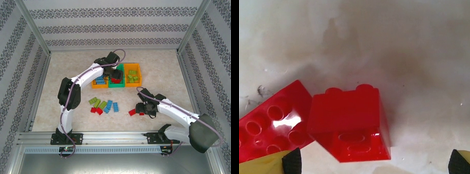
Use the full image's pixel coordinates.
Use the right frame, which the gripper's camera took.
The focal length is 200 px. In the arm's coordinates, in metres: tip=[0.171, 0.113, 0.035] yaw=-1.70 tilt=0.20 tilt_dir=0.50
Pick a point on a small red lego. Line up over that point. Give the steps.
Small red lego: pixel (350, 125)
Where the gripper would land: (376, 149)
Error right in the picture ≈ -0.010 m
Error up in the picture ≈ 0.017 m
Picture right, in the arm's axes = (cos(yaw), sin(yaw)) = (cos(-1.70), sin(-1.70)) = (-0.129, -0.992)
Picture up, in the arm's axes = (-sin(yaw), cos(yaw)) = (0.992, -0.129)
Move = error right × picture right + error up × picture up = -0.010 × (-0.129, -0.992) + 0.017 × (0.992, -0.129) = (0.018, 0.008) m
New position = tip + move = (0.171, 0.113) + (0.018, 0.008) = (0.189, 0.121) m
Length of the move = √(0.018² + 0.008²) = 0.01970 m
Lined up to begin with (within 0.02 m)? 0.01970 < 0.02, so yes
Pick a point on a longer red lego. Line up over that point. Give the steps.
Longer red lego: pixel (258, 130)
Where the gripper would land: (376, 149)
Error right in the picture ≈ -0.063 m
Error up in the picture ≈ 0.006 m
Picture right, in the arm's axes = (cos(yaw), sin(yaw)) = (cos(-1.70), sin(-1.70)) = (-0.129, -0.992)
Picture up, in the arm's axes = (-sin(yaw), cos(yaw)) = (0.992, -0.129)
Move = error right × picture right + error up × picture up = -0.063 × (-0.129, -0.992) + 0.006 × (0.992, -0.129) = (0.014, 0.062) m
New position = tip + move = (0.171, 0.113) + (0.014, 0.062) = (0.185, 0.175) m
Length of the move = √(0.014² + 0.062²) = 0.064 m
Lined up to begin with (within 0.02 m)? 0.064 ≥ 0.02, so no
